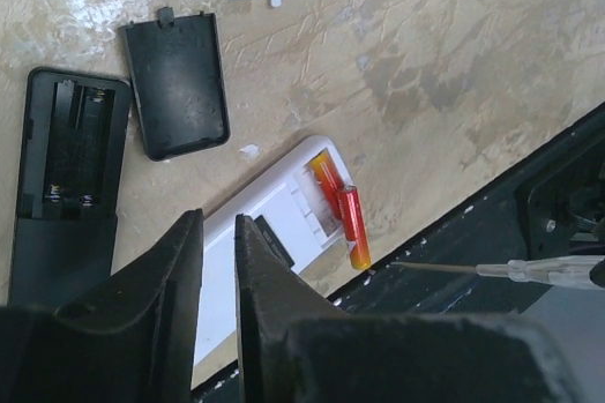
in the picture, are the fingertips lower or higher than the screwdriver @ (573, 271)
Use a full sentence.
The fingertips are higher in the picture.
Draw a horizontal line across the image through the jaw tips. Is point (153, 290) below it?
Yes.
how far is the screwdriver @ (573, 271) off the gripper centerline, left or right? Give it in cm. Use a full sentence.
I need to move sideways to line up with the screwdriver @ (573, 271), and the move is 14.0 cm to the right.
